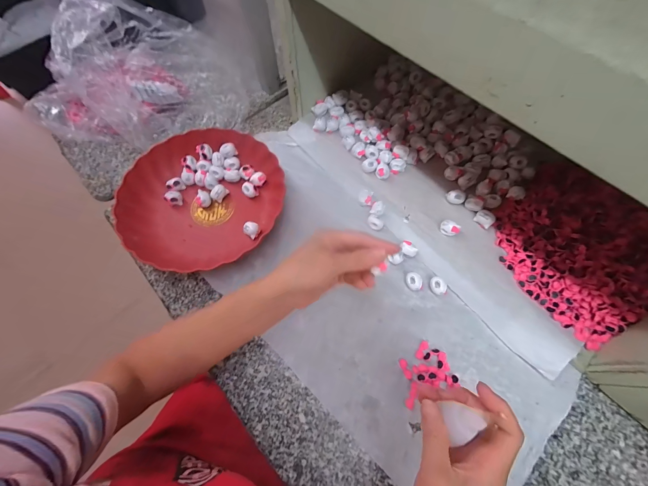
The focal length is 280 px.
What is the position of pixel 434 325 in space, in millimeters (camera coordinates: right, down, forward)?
(149, 112, 382)

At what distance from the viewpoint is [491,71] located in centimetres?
21.3

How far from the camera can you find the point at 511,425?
226 millimetres

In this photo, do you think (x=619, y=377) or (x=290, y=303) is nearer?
(x=290, y=303)

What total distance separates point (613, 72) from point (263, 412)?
433 mm

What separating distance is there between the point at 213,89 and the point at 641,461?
818 mm

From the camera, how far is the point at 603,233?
39.1 centimetres

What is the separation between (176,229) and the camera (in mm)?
439

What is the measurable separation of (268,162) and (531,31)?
1.187ft

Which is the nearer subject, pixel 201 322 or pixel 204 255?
pixel 201 322

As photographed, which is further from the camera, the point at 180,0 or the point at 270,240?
the point at 180,0

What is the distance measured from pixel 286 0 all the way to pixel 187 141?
256mm

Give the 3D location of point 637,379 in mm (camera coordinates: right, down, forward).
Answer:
(326, 142, 293)

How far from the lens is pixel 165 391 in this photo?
0.317 meters

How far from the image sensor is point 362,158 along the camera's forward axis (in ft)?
1.540

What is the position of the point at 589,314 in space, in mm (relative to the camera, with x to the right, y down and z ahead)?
(338, 91, 358)

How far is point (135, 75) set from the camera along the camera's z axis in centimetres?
48.5

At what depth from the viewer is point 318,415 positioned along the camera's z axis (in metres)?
0.345

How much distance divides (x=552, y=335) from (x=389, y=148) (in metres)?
0.349

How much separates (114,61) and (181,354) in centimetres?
47.5

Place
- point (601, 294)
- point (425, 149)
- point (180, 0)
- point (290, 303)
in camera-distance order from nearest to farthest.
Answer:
point (290, 303), point (601, 294), point (425, 149), point (180, 0)

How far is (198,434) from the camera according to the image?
37.4 centimetres

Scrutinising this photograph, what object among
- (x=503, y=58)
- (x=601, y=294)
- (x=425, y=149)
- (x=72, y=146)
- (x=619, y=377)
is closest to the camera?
(x=503, y=58)
